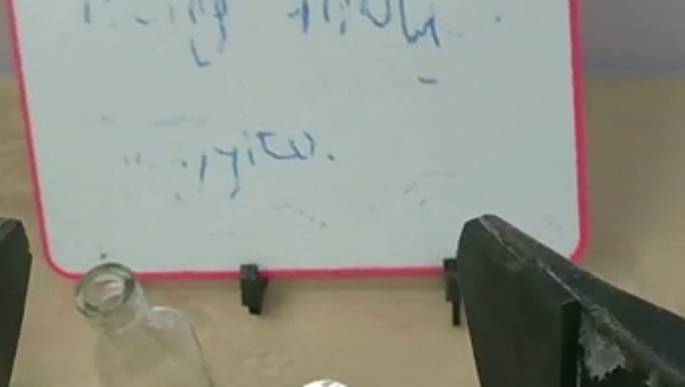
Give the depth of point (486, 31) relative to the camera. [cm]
60.4
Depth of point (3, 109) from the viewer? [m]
0.863
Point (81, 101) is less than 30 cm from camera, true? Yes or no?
no
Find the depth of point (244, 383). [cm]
65.0
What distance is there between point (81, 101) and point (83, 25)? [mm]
60
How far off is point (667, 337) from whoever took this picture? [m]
0.097
